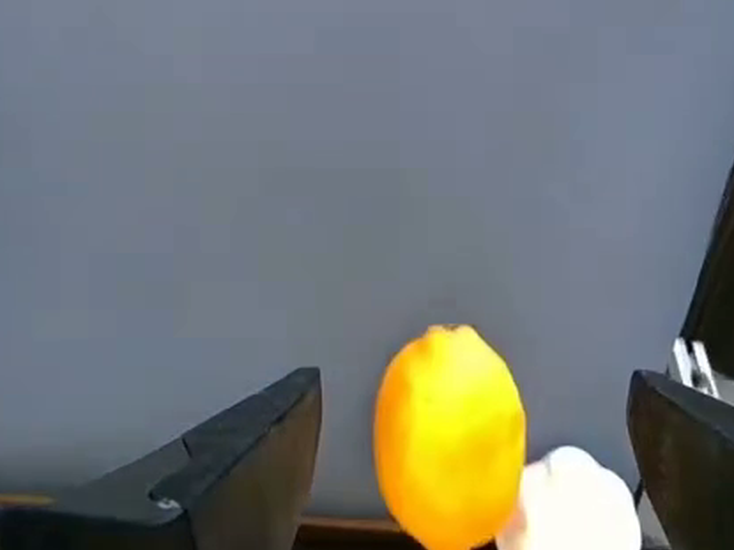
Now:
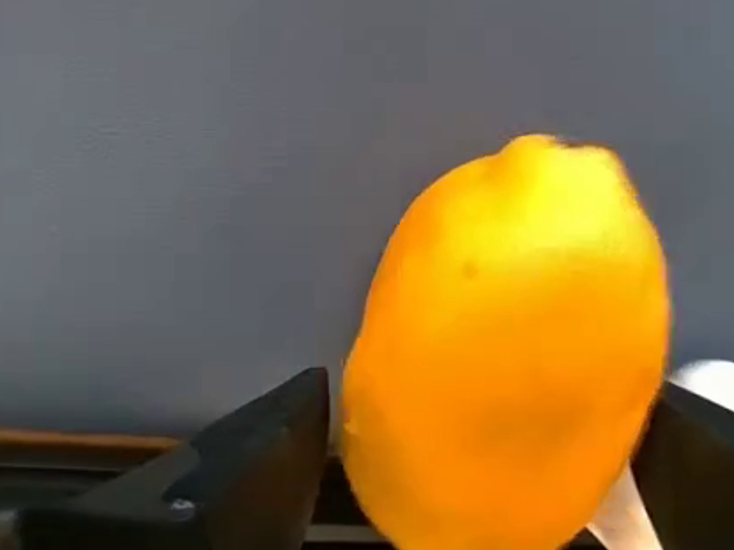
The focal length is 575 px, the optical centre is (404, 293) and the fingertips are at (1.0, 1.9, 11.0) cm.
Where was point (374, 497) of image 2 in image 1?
[411, 514]
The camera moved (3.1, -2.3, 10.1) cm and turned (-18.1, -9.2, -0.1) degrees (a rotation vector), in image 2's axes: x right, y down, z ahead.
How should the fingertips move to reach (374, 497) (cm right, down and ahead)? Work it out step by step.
Same point in image 1: (411, 514)
Lens distortion: small
Corrected for the turn = (411, 514) rotated by (18.1, 9.2, 0.1) degrees = (501, 324)
Shift in y = 324 - 497 = -173 px
Pixels from centre = 324 - 293 = 31 px
Depth = (focal length * move down - pixels from centre * move ahead) / shift = (575 * (-2.3) - 31 * 10.1) / (-173) = (-1322.5 - 313.1) / (-173) = -1635.6 / (-173) = 9.5 cm
Right of the camera = (x - centre x) * depth / focal length = (374 - 404) * 9.5 / 575 = -0.5 cm
Down from the camera = (y - centre y) * depth / focal length = (497 - 293) * 9.5 / 575 = 3.4 cm
From the fingertips = (right, down, depth) - fingertips = (-0.5, 3.4, 9.5) - (1.0, 1.9, 11.0) = (-1.5, 1.5, -1.5) cm
Would the fingertips close on that exact spot? yes
